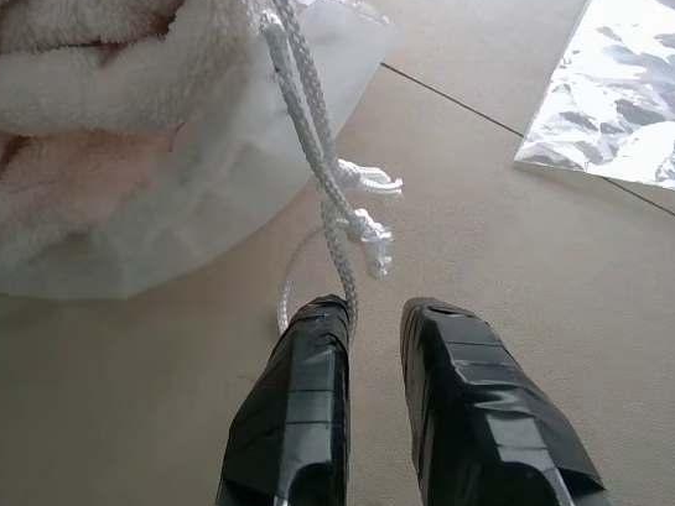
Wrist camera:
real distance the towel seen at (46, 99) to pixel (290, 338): 6.7 centimetres.
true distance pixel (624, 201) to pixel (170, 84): 16.0 centimetres.
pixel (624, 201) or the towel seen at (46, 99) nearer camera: The towel seen at (46, 99).
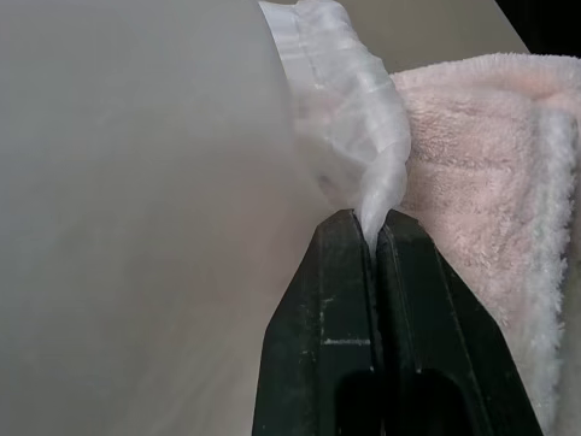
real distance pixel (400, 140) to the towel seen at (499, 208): 2.5 centimetres.
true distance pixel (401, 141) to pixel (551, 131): 3.6 centimetres.
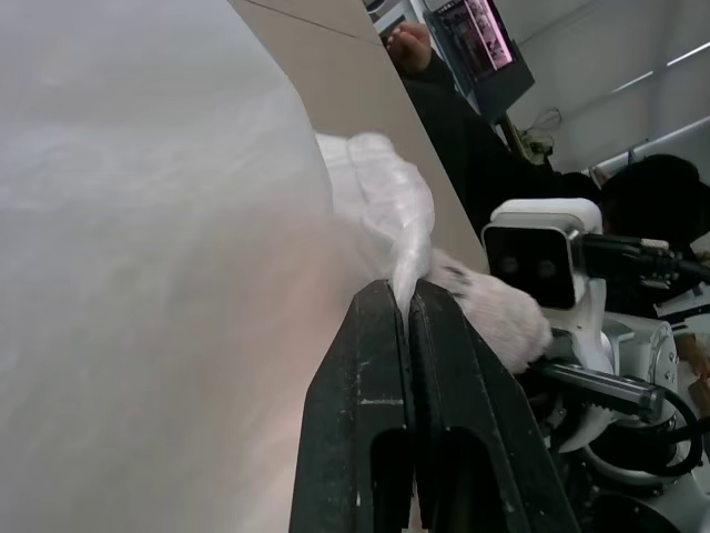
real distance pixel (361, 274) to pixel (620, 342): 19.3 centimetres.
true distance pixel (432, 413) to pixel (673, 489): 28.5 centimetres.
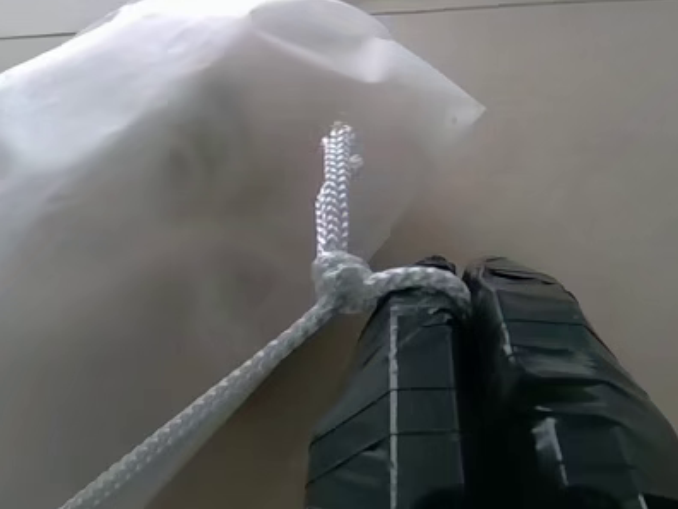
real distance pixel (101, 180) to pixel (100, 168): 0.3 centimetres.
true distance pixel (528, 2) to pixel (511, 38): 2.0 centimetres.
